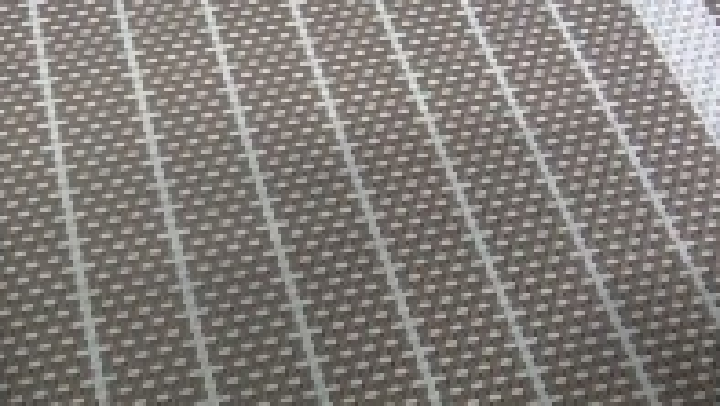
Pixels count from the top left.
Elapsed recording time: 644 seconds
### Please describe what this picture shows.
The picture shows a close-up of a brownish-grey woven material crossed by thin pale lines, with a lighter area in the upper right corner.

### What depth does the camera see pixel x=495, y=396 at? Answer in a sentence.
Pixel x=495, y=396 appears at a camera distance of 9.7 centimetres.

### What is the depth value of pixel x=169, y=276? Answer in a sentence.
The distance between the lens and pixel x=169, y=276 is 9.9 centimetres.

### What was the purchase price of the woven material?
The photo cannot tell that.

### What is the true 3D distance from pixel x=495, y=396 to the woven mat at pixel x=257, y=162? Answer in a sentence.
Measured in 3D, the distance from pixel x=495, y=396 to the woven mat at pixel x=257, y=162 is 4.3 centimetres.

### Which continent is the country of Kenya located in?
Africa

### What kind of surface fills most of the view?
A woven, striped surface

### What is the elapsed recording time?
The elapsed recording time is 644 seconds.

### How far does pixel x=385, y=34 sit from pixel x=100, y=188? Tell me briefly.
Straight-line distance, pixel x=100, y=188 to pixel x=385, y=34: 4.8 centimetres.

